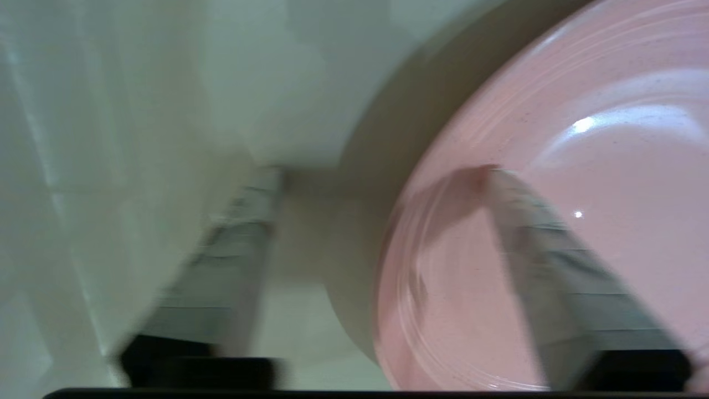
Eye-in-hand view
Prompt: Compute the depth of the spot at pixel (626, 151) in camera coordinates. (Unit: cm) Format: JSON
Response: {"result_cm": 14.1}

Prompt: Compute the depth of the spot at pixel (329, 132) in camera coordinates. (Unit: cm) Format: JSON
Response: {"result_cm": 14.0}

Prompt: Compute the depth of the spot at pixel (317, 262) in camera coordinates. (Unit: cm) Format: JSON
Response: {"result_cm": 15.5}

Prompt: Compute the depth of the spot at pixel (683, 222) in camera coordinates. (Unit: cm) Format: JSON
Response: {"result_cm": 15.0}

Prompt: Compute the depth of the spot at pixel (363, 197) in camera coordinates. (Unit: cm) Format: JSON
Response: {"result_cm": 14.9}

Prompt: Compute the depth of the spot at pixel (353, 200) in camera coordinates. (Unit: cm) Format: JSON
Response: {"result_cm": 14.9}

